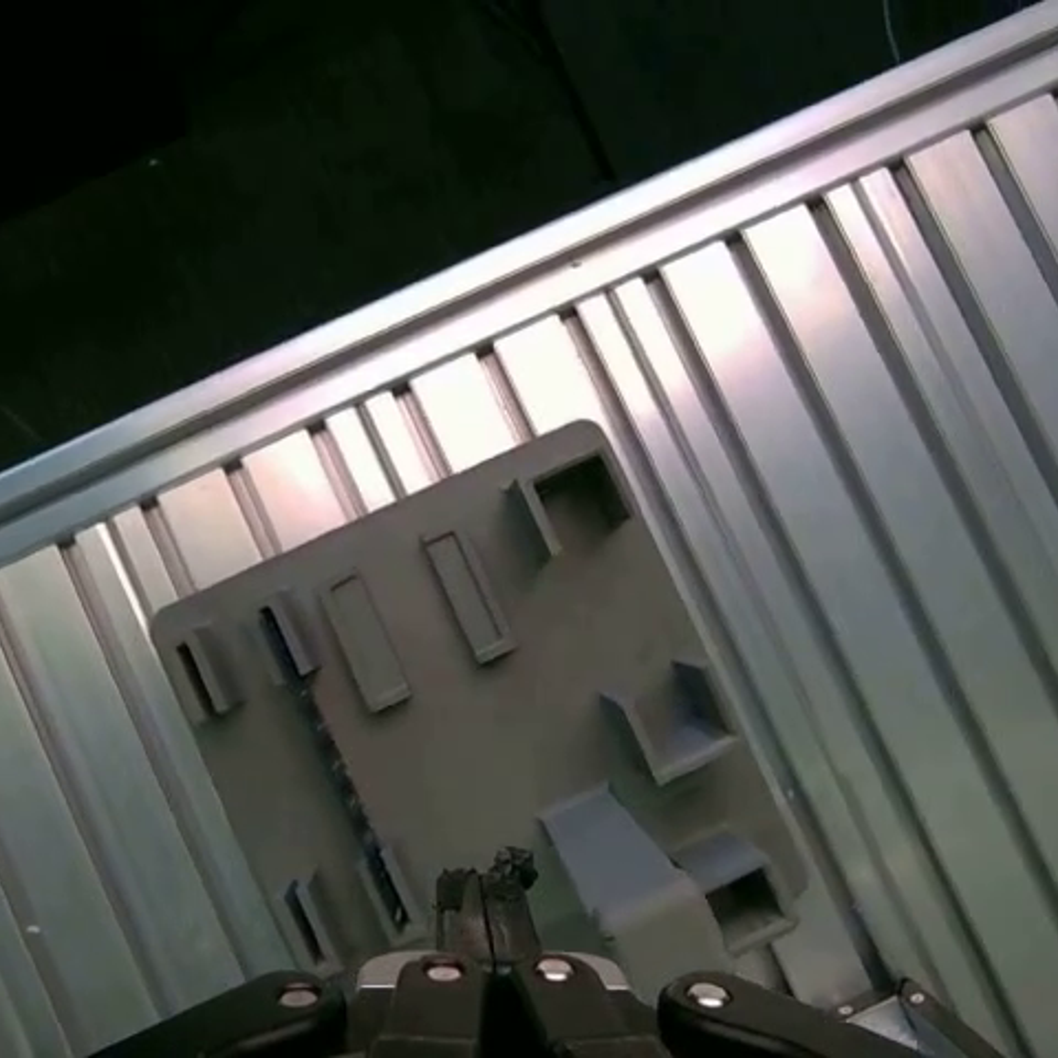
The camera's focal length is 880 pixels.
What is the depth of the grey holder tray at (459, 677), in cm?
35.7
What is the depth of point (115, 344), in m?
1.175
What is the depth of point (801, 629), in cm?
36.7
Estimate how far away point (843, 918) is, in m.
0.361
